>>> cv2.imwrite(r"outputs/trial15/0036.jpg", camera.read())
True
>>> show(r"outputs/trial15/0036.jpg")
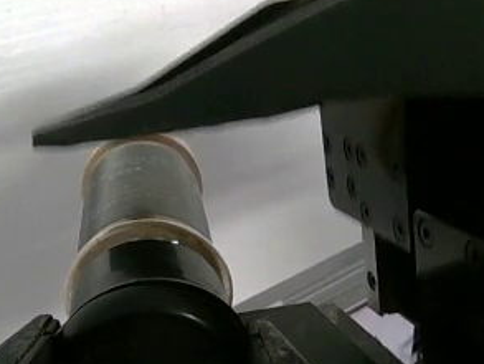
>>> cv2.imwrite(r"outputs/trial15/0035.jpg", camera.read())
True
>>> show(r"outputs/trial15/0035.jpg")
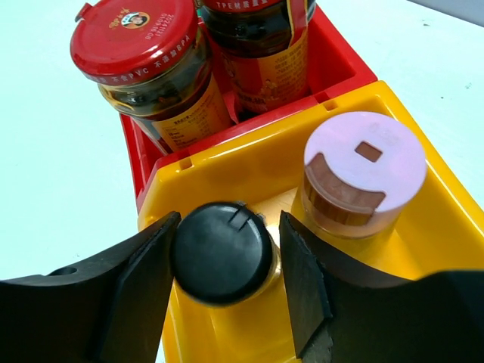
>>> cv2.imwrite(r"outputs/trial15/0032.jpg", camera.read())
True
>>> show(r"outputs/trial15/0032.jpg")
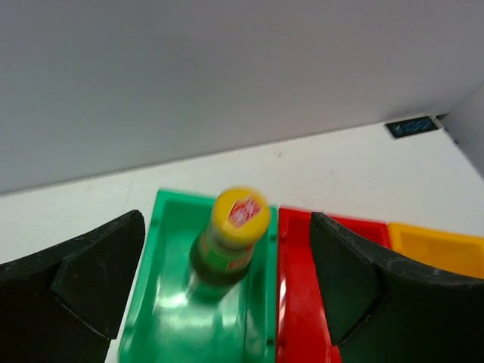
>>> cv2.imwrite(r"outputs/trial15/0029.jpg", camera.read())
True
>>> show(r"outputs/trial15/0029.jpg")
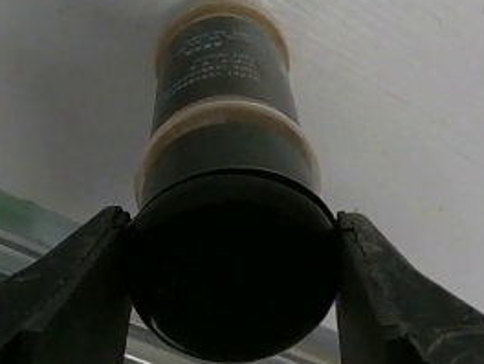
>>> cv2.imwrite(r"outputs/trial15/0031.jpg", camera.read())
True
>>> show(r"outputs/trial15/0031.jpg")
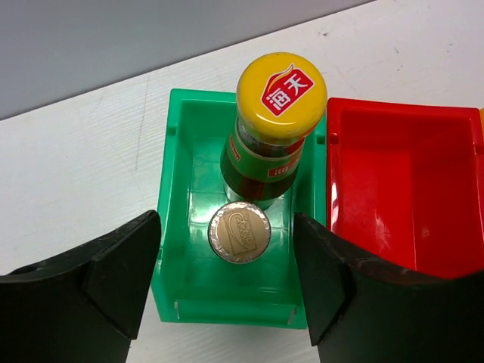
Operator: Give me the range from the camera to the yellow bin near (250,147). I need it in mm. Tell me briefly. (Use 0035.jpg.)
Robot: Maybe 167mm.
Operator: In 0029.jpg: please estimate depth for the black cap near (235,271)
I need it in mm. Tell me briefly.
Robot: It's 131mm away.
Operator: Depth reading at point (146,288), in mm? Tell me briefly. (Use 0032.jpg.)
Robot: Approximately 243mm.
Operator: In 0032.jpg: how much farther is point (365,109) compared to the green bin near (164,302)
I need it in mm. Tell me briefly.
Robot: 143mm farther.
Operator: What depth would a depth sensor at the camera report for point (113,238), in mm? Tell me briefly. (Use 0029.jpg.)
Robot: Around 127mm.
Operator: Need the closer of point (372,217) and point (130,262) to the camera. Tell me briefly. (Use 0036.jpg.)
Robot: Point (130,262), I think.
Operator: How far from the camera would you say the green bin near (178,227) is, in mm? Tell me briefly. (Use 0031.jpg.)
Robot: 237mm or so.
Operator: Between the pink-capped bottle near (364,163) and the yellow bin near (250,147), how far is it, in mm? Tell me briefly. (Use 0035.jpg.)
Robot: 68mm
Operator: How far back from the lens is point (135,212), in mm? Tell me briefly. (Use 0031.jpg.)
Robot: Point (135,212) sits about 286mm away.
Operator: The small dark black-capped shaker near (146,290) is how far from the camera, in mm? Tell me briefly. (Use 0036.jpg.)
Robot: 124mm, roughly.
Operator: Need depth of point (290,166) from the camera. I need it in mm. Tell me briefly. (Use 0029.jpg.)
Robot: 137mm or so.
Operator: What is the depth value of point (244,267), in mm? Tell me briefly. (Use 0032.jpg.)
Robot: The camera is 207mm from point (244,267).
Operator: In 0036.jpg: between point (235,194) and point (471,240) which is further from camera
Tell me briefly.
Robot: Farther: point (235,194)
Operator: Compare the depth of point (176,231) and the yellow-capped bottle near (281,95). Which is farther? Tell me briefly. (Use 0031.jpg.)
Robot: Point (176,231).
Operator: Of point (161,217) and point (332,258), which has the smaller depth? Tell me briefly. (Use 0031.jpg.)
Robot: Pretty sure it's point (332,258).
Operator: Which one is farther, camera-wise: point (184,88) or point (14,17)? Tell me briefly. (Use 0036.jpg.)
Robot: It would be point (14,17).
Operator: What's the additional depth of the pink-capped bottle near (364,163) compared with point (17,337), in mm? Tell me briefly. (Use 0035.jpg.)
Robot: Around 69mm deeper.
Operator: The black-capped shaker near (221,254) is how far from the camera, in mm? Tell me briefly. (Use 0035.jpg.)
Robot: Roughly 112mm from the viewpoint.
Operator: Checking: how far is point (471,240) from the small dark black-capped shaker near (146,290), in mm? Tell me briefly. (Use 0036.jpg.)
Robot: Around 64mm.
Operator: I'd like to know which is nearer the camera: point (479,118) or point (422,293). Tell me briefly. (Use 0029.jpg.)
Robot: Point (422,293) is closest.
